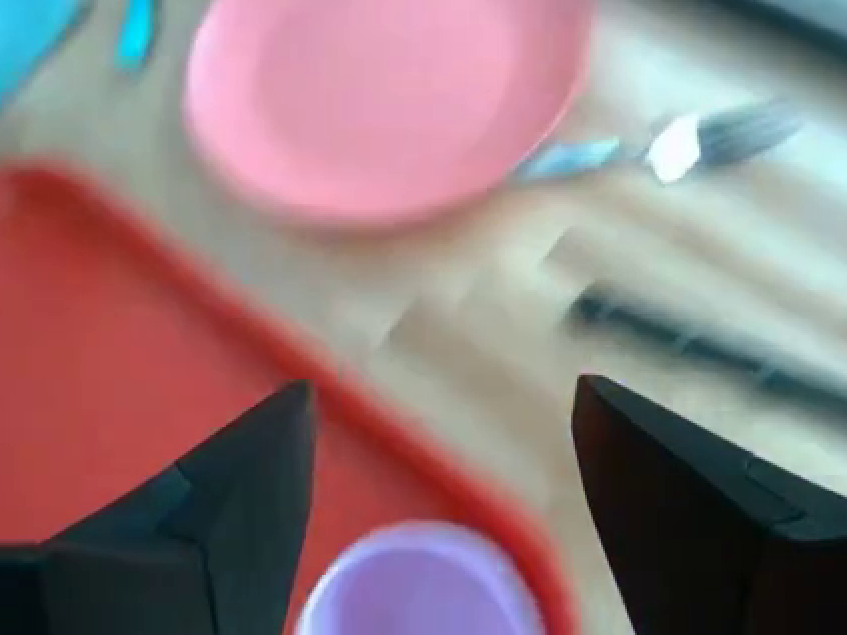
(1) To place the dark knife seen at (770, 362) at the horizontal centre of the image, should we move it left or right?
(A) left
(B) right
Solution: A
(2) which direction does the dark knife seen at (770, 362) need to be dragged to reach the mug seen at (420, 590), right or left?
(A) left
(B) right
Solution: A
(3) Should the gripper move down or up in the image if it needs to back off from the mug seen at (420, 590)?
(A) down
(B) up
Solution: B
